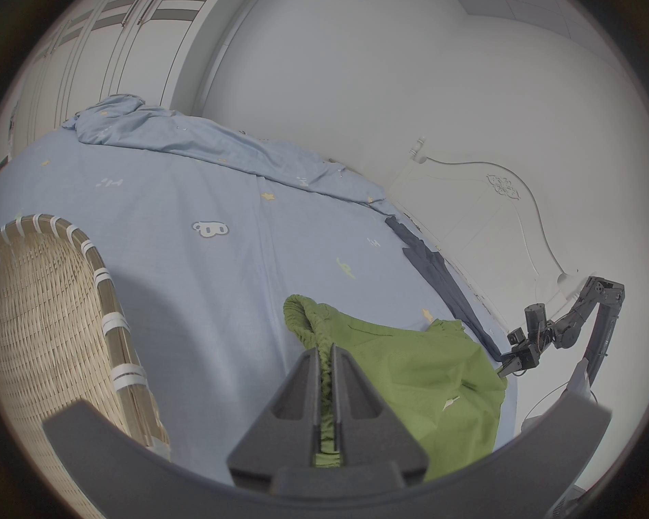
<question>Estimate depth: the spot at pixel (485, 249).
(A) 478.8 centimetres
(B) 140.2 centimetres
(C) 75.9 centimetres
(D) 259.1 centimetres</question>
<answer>C</answer>
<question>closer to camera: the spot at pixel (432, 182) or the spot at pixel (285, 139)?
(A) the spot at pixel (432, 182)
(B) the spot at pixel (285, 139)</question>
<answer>A</answer>
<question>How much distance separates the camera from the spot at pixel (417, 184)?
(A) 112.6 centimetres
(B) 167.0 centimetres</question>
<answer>A</answer>
